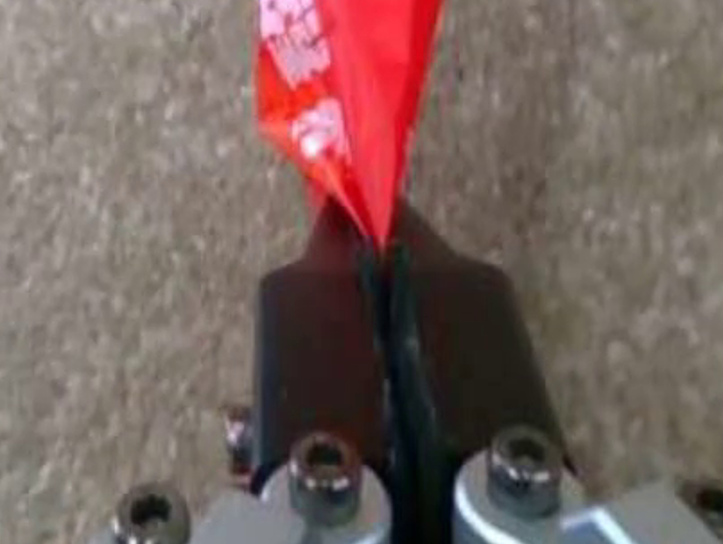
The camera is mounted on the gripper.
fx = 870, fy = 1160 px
Which one is more in the foreground, the spot at (352,92) or the spot at (641,27)?
The spot at (352,92).

What's the distance between the spot at (384,263) and the spot at (503,496), in cm? Round it.
4 cm.

Along the viewing direction, how far away is the spot at (456,377), in cm? Round it.
11 cm.

